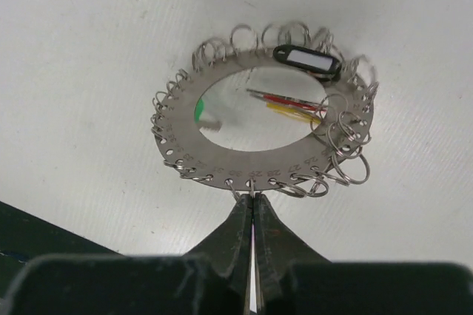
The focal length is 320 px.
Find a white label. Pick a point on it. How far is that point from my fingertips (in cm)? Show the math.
Where the fingertips would meet: pixel (253, 200), depth ~ 14.9 cm
White label: pixel (300, 57), depth ~ 20.6 cm
Ahead = object depth - fingertip depth = 20.6 - 14.9 = 5.7 cm
Right of the fingertips ~ 3.0 cm
Down from the fingertips ~ -8.5 cm
Straight-line distance = sqrt(ahead**2 + right**2 + down**2) = sqrt(5.7**2 + 3.0**2 + (-8.5)**2) = 10.7 cm
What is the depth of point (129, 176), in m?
0.297
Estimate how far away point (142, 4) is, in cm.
24.7
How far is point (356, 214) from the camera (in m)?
0.283
